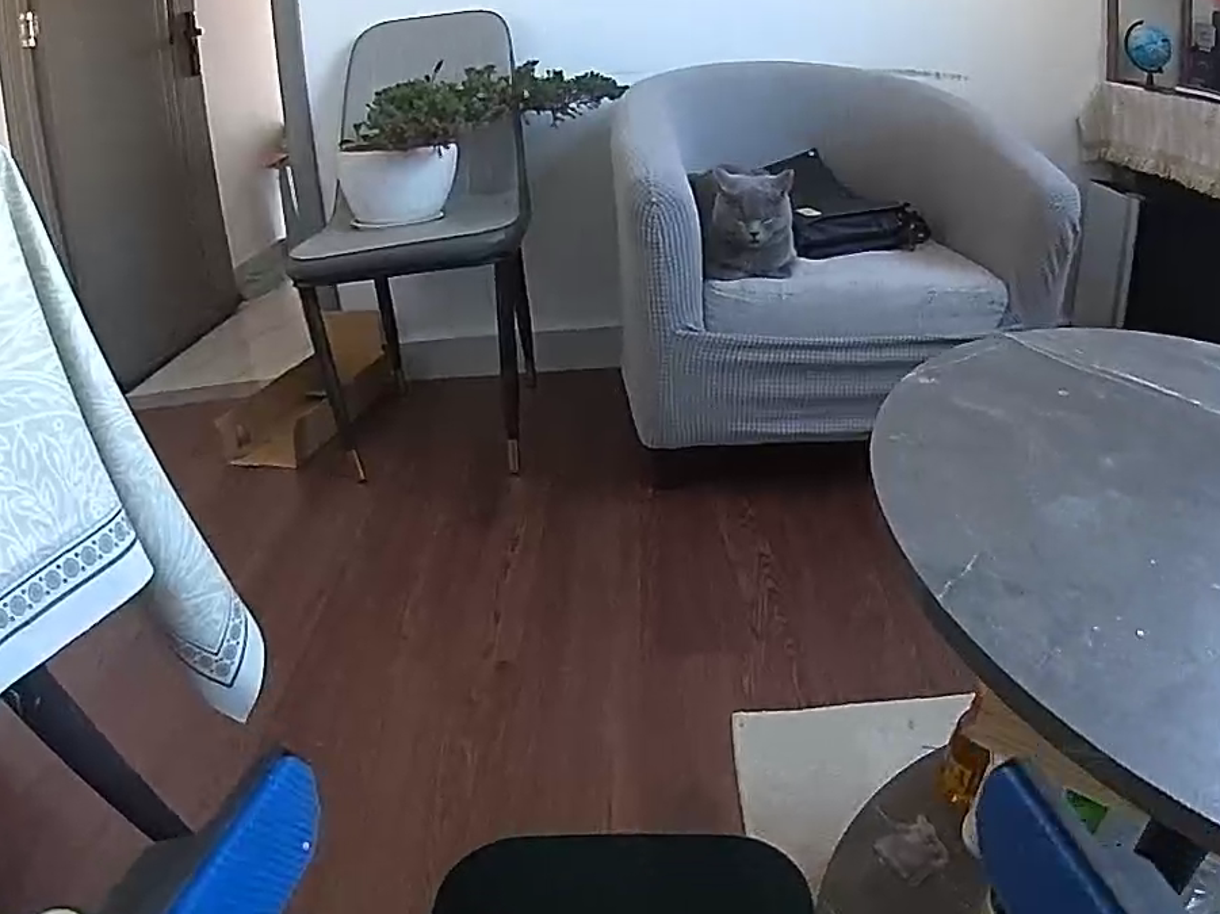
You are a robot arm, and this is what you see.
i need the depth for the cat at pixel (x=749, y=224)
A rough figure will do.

43 in

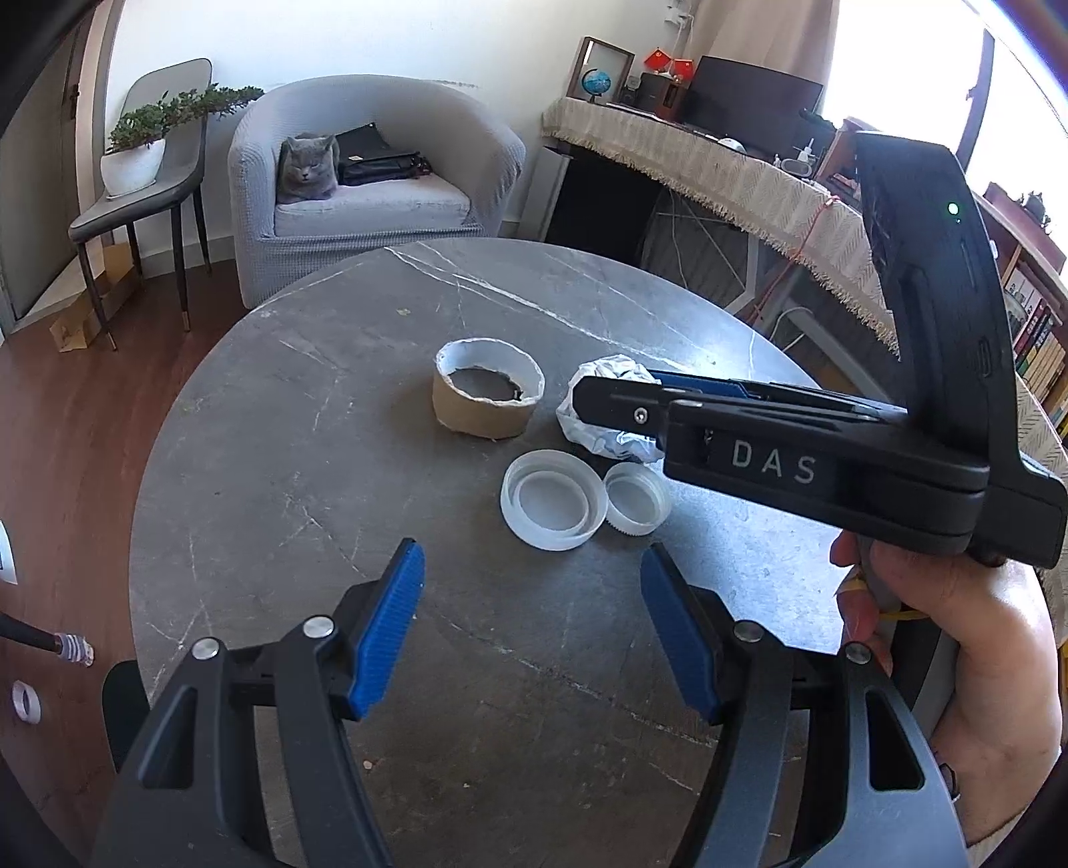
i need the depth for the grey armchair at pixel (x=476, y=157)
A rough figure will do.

33 in

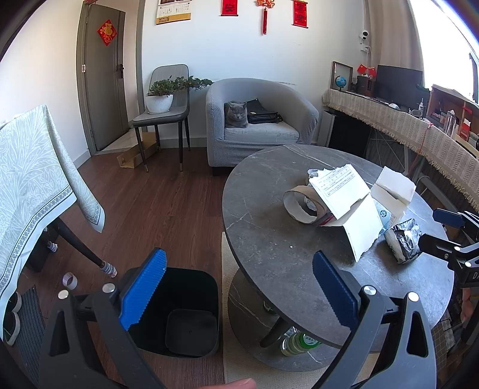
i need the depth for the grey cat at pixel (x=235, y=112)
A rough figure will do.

38 in

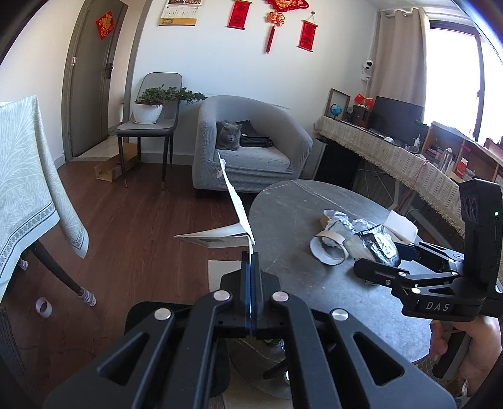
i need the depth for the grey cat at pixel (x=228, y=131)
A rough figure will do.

39 in

